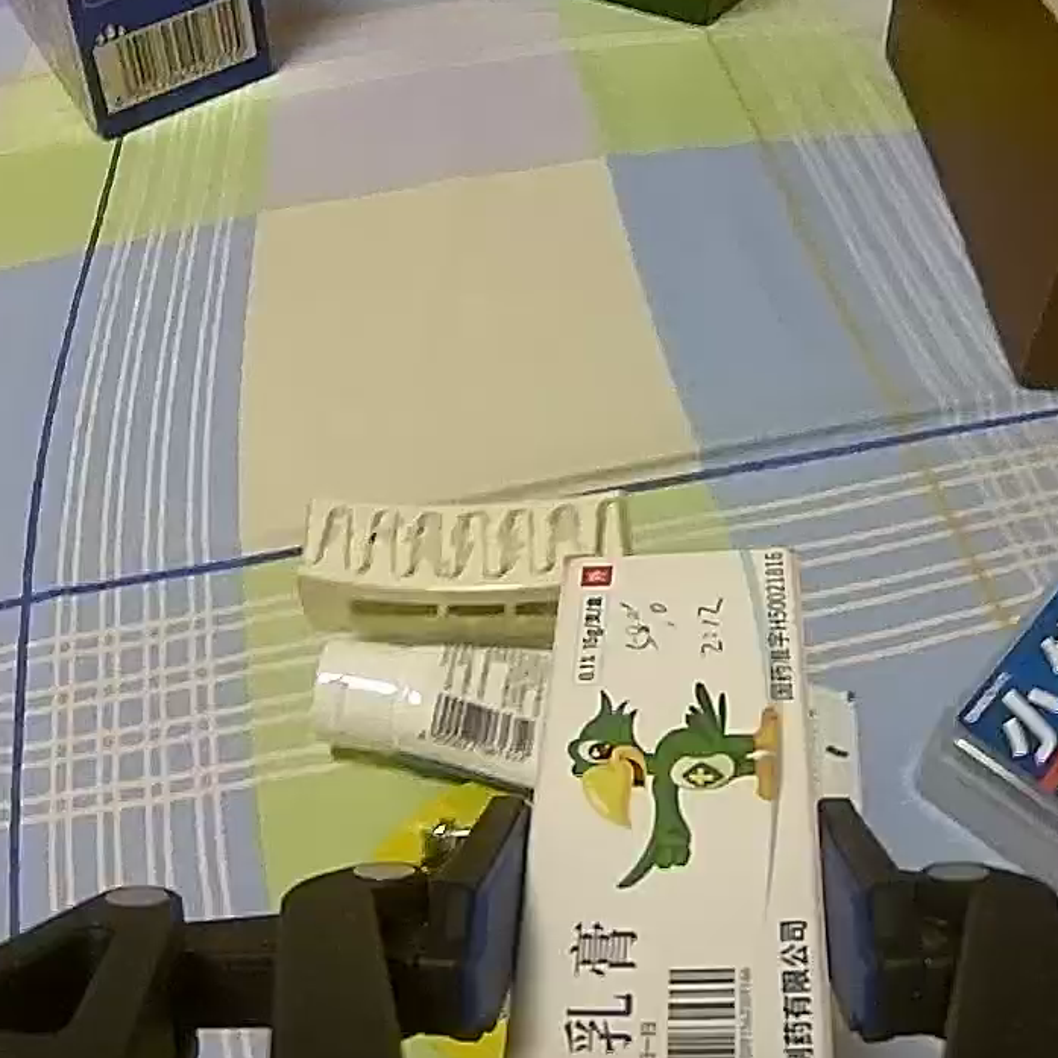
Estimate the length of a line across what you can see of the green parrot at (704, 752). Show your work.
True size ~ 2.7 cm
Endpoints: (589, 800), (775, 724)
Size in pixels = sqrt((775 - 589)**2 + (800 - 724)**2) = 201 px
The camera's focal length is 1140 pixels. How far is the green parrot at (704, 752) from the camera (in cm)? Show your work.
Distance from the camera = focal length * true size / size in pixels = 1140 * 2.7 / 201 = 15.3 cm
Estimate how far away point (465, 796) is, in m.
0.283
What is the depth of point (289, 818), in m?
0.278
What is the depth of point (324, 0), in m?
0.541
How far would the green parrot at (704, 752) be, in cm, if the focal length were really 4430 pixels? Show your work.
Distance from the camera = focal length * true size / size in pixels = 4430 * 2.7 / 201 = 59.5 cm
